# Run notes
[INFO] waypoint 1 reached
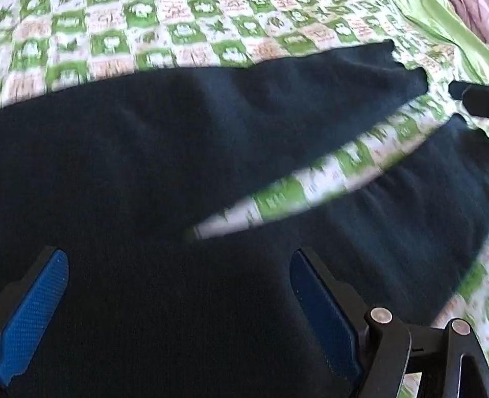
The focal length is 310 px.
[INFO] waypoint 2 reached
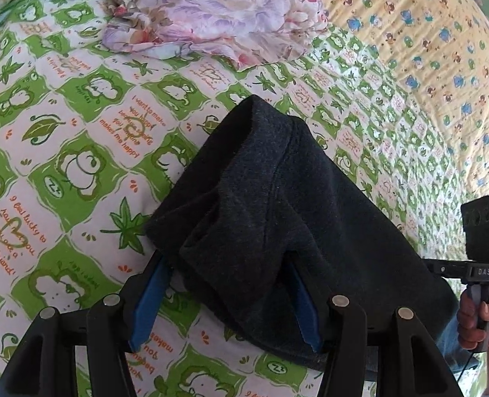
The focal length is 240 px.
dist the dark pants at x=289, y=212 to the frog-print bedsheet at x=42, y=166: 13.2 cm.
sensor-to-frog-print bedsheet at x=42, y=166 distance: 8.8 cm.
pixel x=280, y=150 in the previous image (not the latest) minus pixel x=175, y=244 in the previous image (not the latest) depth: 6.0 cm.
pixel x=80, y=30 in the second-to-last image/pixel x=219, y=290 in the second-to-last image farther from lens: Pixel x=80, y=30 in the second-to-last image.
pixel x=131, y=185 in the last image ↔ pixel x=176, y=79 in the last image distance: 9.9 cm.
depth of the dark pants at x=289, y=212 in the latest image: 11.3 cm.
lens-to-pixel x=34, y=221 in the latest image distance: 7.9 cm.
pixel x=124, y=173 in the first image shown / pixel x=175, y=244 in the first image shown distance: 5.6 cm.
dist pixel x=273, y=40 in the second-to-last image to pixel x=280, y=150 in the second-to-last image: 17.0 cm.
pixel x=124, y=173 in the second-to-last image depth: 18.1 cm.
